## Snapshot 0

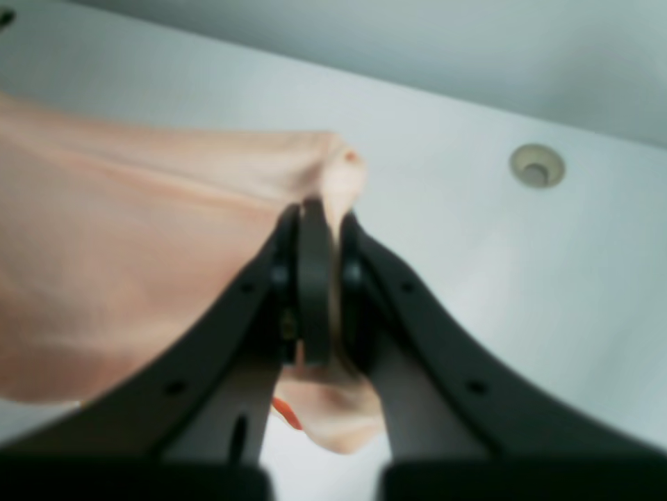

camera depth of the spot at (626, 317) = 0.41 meters
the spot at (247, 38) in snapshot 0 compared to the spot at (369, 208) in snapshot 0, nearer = the spot at (369, 208) in snapshot 0
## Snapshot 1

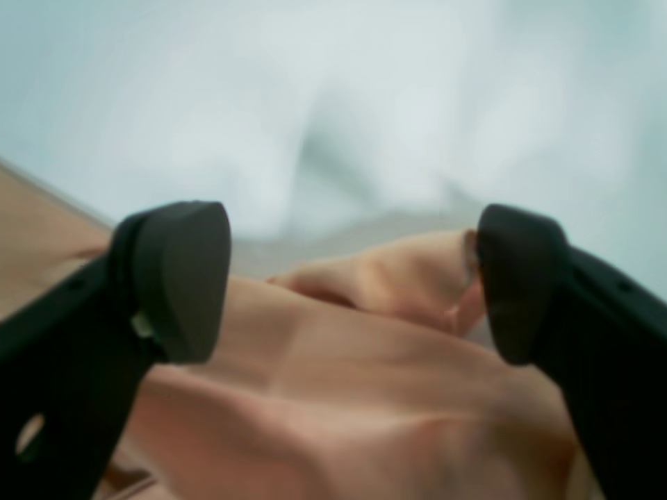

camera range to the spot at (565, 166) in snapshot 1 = 0.14 meters
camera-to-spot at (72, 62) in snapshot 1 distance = 0.26 meters
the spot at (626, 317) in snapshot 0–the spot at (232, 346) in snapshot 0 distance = 0.48 meters
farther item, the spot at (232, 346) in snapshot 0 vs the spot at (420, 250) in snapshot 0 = the spot at (420, 250) in snapshot 0
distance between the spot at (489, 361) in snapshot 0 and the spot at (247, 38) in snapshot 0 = 0.65 meters
